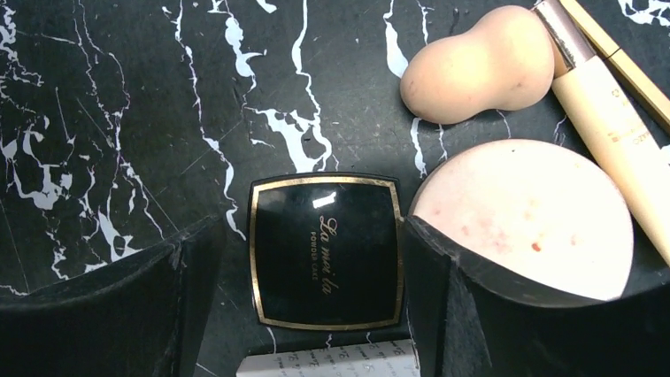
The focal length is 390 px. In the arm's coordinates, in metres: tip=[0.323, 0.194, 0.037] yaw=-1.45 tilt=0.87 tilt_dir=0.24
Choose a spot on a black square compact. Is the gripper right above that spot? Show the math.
Black square compact: at (326, 250)
Spot straight below the gripper: (311, 223)
Gap right in the picture ≈ 0.006 m
Gap up in the picture ≈ -0.011 m
Picture right, in the arm's axes = (cos(yaw), sin(yaw)) = (cos(-1.45), sin(-1.45)) = (0.121, -0.993)
Picture up, in the arm's axes = (-sin(yaw), cos(yaw)) = (0.993, 0.121)
Move = gap right × picture right + gap up × picture up = 0.006 × (0.121, -0.993) + (-0.011) × (0.993, 0.121) = (-0.010, -0.007) m
Goal = tip + move = (0.323, 0.194) + (-0.010, -0.007) = (0.313, 0.187) m
Length of the move = √((-0.010)² + (-0.007)²) = 0.012 m
Lined up (within 0.02 m)? 0.012 < 0.02, so yes
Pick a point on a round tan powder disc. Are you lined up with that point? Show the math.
Round tan powder disc: at (524, 215)
Spot straight below the gripper: (311, 223)
Gap right in the picture ≈ 0.084 m
Gap up in the picture ≈ 0.002 m
Picture right, in the arm's axes = (cos(yaw), sin(yaw)) = (cos(-1.45), sin(-1.45)) = (0.121, -0.993)
Picture up, in the arm's axes = (-sin(yaw), cos(yaw)) = (0.993, 0.121)
Move = gap right × picture right + gap up × picture up = 0.084 × (0.121, -0.993) + 0.002 × (0.993, 0.121) = (0.012, -0.083) m
Goal = tip + move = (0.323, 0.194) + (0.012, -0.083) = (0.335, 0.111) m
Length of the move = √(0.012² + (-0.083)²) = 0.084 m
Lined up (within 0.02 m)? 0.084 ≥ 0.02, so no
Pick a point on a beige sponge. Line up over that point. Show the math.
Beige sponge: at (477, 65)
Spot straight below the gripper: (311, 223)
Gap right in the picture ≈ 0.061 m
Gap up in the picture ≈ 0.058 m
Picture right, in the arm's axes = (cos(yaw), sin(yaw)) = (cos(-1.45), sin(-1.45)) = (0.121, -0.993)
Picture up, in the arm's axes = (-sin(yaw), cos(yaw)) = (0.993, 0.121)
Move = gap right × picture right + gap up × picture up = 0.061 × (0.121, -0.993) + 0.058 × (0.993, 0.121) = (0.065, -0.054) m
Goal = tip + move = (0.323, 0.194) + (0.065, -0.054) = (0.388, 0.140) m
Length of the move = √(0.065² + (-0.054)²) = 0.085 m
Already lined up (within 0.02 m)? 0.085 ≥ 0.02, so no
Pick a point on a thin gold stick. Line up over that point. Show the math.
Thin gold stick: at (631, 74)
Spot straight below the gripper: (311, 223)
Gap right in the picture ≈ 0.128 m
Gap up in the picture ≈ 0.059 m
Picture right, in the arm's axes = (cos(yaw), sin(yaw)) = (cos(-1.45), sin(-1.45)) = (0.121, -0.993)
Picture up, in the arm's axes = (-sin(yaw), cos(yaw)) = (0.993, 0.121)
Move = gap right × picture right + gap up × picture up = 0.128 × (0.121, -0.993) + 0.059 × (0.993, 0.121) = (0.074, -0.120) m
Goal = tip + move = (0.323, 0.194) + (0.074, -0.120) = (0.397, 0.074) m
Length of the move = √(0.074² + (-0.120)²) = 0.141 m
Already lined up (within 0.02 m)? 0.141 ≥ 0.02, so no
